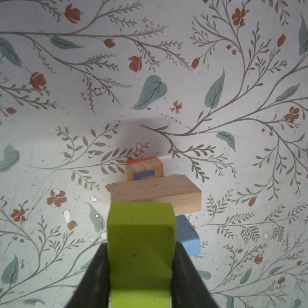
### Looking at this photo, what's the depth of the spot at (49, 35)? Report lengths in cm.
About 13 centimetres

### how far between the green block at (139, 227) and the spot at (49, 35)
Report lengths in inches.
About 6 inches

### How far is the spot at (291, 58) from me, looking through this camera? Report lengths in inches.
About 7 inches

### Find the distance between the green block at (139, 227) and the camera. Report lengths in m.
About 0.08 metres

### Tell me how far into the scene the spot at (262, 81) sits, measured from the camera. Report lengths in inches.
About 7 inches

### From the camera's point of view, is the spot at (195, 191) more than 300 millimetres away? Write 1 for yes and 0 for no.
0

